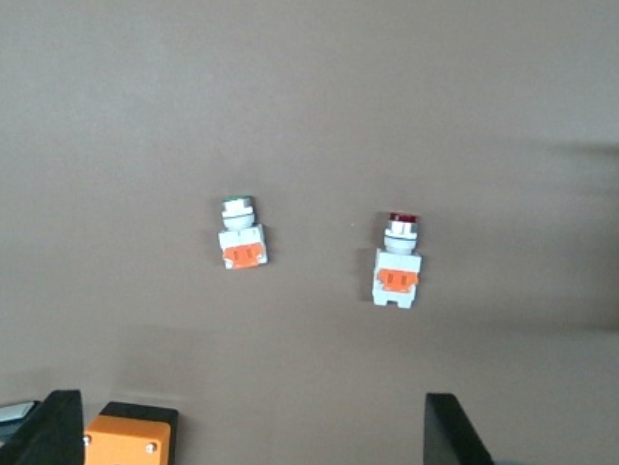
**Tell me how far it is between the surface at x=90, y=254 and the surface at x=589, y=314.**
468 mm

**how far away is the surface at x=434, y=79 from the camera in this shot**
516 mm

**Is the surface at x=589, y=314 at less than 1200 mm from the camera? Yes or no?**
yes

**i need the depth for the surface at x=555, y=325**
544 mm

